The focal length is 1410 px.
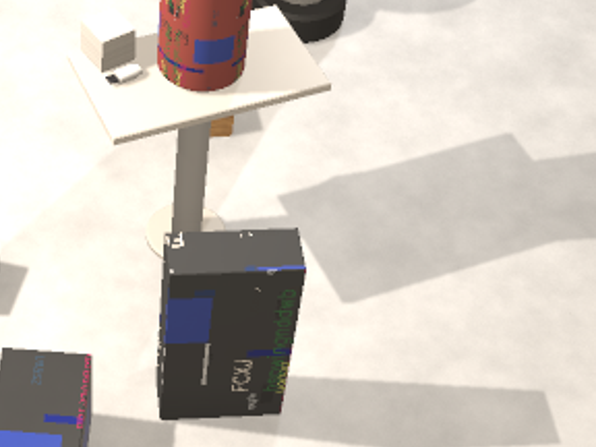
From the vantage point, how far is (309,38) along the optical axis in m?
1.38

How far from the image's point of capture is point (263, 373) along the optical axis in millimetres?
1043

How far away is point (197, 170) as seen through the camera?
112.4cm

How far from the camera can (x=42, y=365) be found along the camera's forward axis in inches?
39.38

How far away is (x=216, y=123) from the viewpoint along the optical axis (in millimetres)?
1272

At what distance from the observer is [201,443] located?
3.481 ft

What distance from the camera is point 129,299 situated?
1148mm
